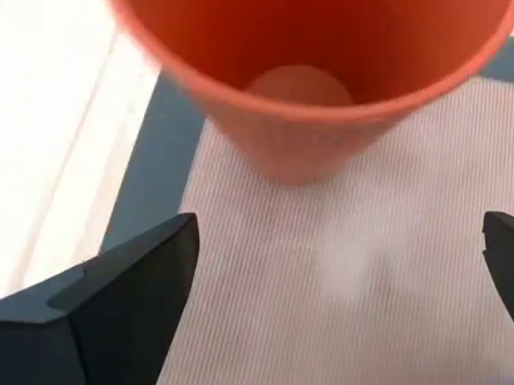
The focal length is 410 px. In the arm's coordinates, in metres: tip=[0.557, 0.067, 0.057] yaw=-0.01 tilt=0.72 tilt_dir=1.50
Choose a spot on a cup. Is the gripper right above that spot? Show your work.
Cup: pixel (311, 47)
Going straight down, the gripper lands at: (327, 260)
Gap right in the picture ~ -0.008 m
Gap up in the picture ~ 0.078 m
Picture right, in the arm's axes = (cos(yaw), sin(yaw)) = (cos(-0.01), sin(-0.01)) = (1.000, -0.010)
Picture up, in the arm's axes = (-sin(yaw), cos(yaw)) = (0.010, 1.000)
Move = gap right * picture right + gap up * picture up = -0.008 * (1.000, -0.010) + 0.078 * (0.010, 1.000) = (-0.007, 0.078) m
Goal = tip + move = (0.557, 0.067) + (-0.007, 0.078) = (0.550, 0.145) m
Length of the move = sqrt((-0.007)**2 + 0.078**2) = 0.078 m
Lined up (within 0.02 m)? 0.078 >= 0.02, so no
